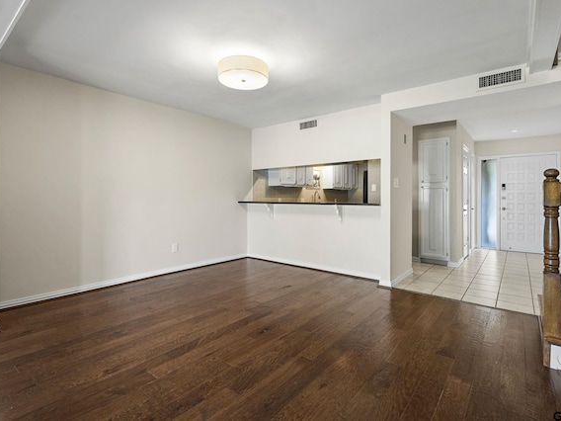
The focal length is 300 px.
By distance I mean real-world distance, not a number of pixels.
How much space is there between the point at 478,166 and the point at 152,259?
7009 millimetres

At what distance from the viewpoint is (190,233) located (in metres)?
4.76

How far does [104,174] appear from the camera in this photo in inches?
150

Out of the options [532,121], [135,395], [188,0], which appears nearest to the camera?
[135,395]

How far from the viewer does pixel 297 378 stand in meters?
1.88

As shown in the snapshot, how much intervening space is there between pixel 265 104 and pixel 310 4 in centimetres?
218

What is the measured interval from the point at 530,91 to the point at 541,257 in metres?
4.29

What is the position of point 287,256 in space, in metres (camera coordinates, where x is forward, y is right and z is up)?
(5.20, 0.13, -0.79)

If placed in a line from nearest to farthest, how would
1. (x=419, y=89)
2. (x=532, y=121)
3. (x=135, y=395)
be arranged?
(x=135, y=395) → (x=419, y=89) → (x=532, y=121)

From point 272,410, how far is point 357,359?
769 mm

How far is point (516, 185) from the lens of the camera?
6.41 metres

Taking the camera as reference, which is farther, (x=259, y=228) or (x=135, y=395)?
(x=259, y=228)

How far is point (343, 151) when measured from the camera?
449 cm

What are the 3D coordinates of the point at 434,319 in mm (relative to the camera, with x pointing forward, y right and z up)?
(2755, 1413, -1002)

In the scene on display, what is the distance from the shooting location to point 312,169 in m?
4.91

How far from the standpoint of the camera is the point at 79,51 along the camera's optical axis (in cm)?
279

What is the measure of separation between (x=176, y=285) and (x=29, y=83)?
2713mm

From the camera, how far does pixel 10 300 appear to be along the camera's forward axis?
3119mm

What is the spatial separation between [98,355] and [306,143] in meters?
3.88

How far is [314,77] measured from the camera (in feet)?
10.8

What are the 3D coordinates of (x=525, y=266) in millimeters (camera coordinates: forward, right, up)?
(4952, 4081, -927)

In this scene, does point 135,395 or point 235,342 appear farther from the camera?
point 235,342
